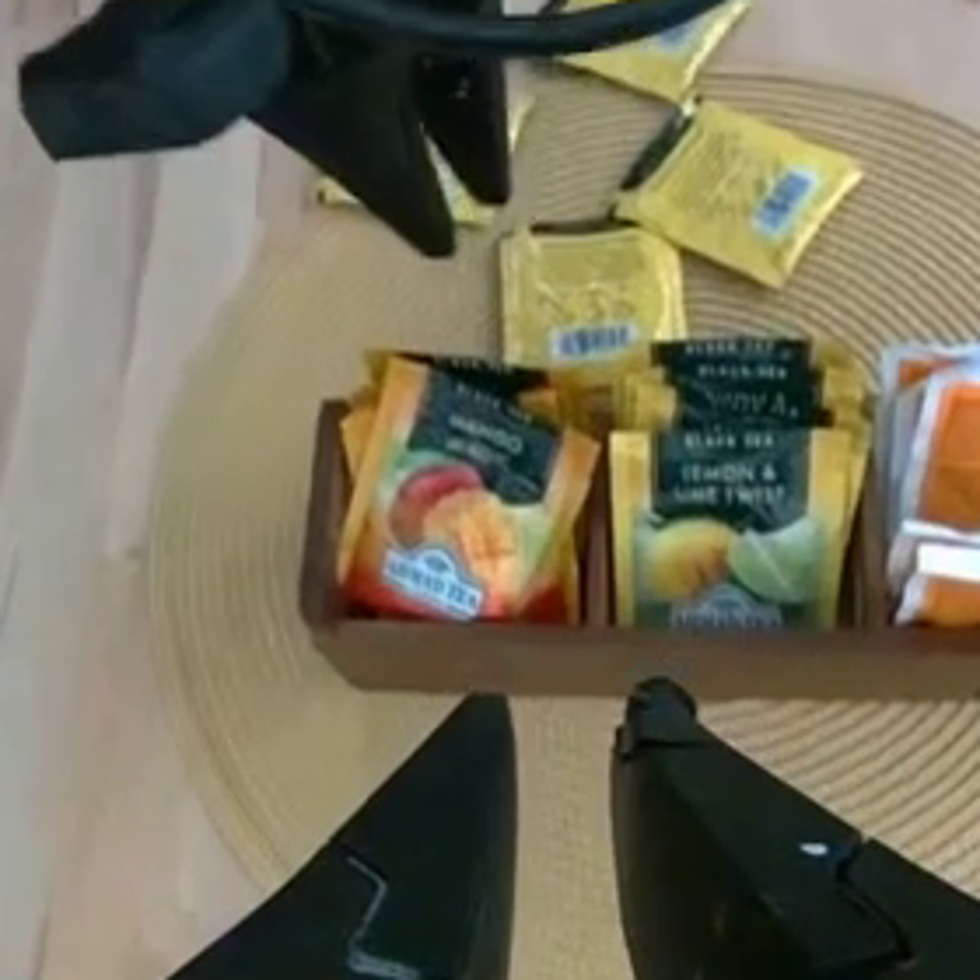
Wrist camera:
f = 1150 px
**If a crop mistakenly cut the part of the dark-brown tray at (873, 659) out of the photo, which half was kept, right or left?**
left

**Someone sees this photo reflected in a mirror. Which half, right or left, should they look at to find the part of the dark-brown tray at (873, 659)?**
left

